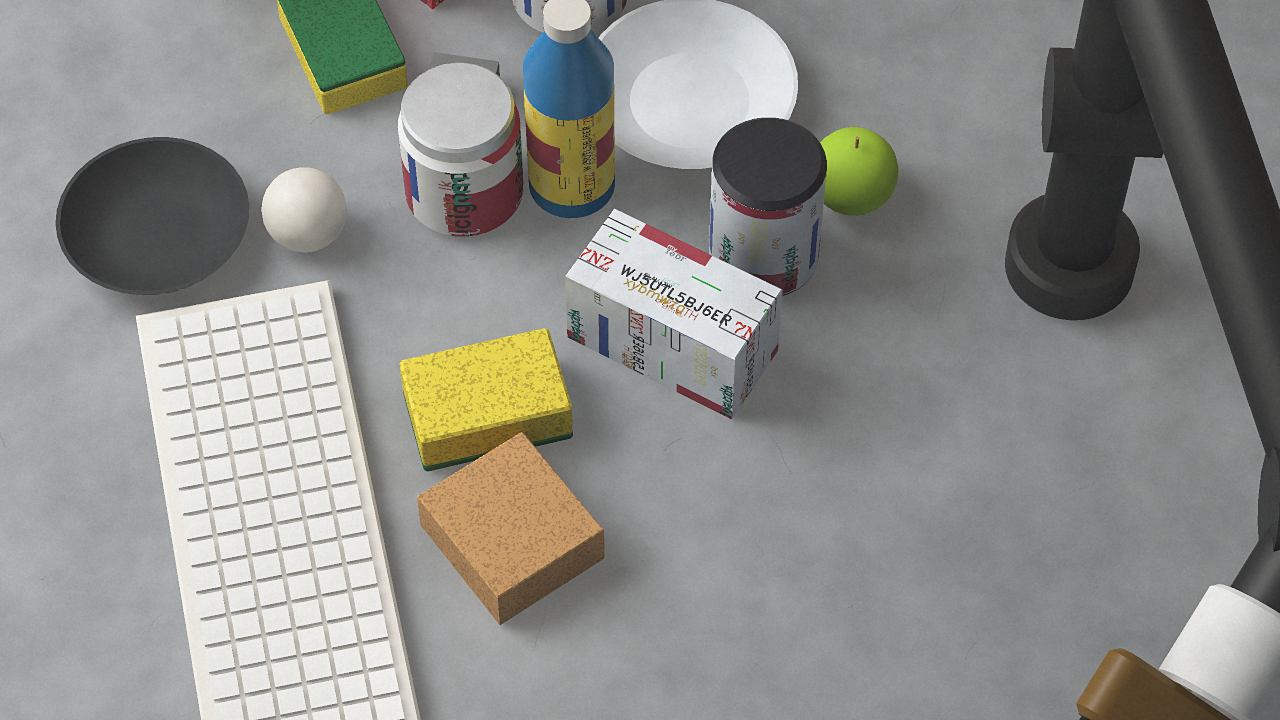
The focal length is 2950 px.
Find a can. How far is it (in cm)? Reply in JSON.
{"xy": [768, 201], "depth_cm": 188.1}
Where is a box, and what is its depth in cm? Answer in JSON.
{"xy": [511, 527], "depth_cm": 183.6}
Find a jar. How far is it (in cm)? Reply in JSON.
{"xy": [461, 149], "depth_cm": 191.8}
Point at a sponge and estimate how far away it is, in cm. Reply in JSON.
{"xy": [486, 398], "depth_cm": 188.6}
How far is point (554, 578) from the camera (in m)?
1.841
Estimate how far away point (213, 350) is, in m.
1.934
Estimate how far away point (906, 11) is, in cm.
210.5
